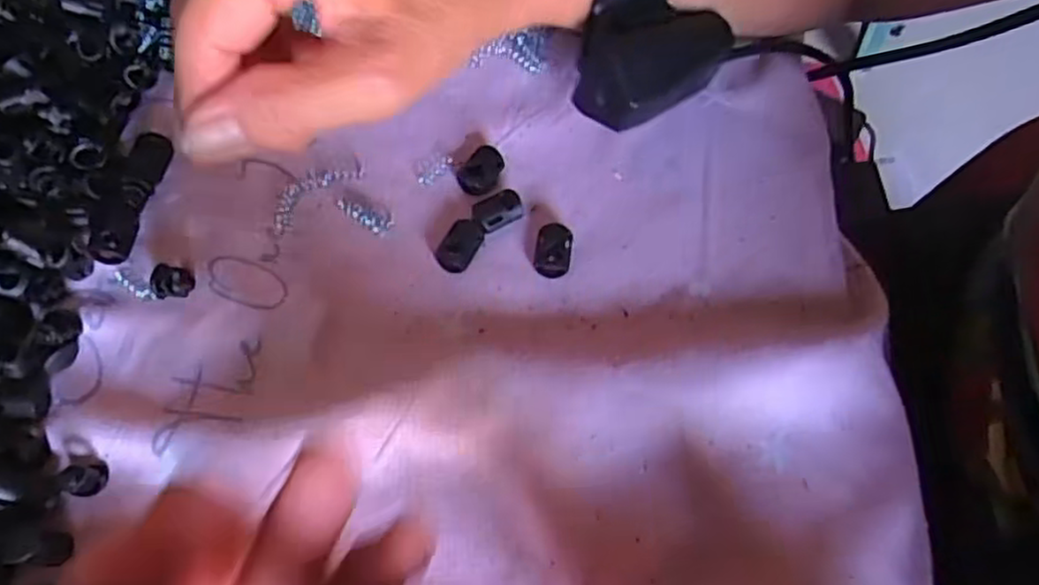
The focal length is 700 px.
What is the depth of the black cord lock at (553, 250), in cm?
28.0
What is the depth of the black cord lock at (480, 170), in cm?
29.4
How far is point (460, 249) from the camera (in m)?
0.277
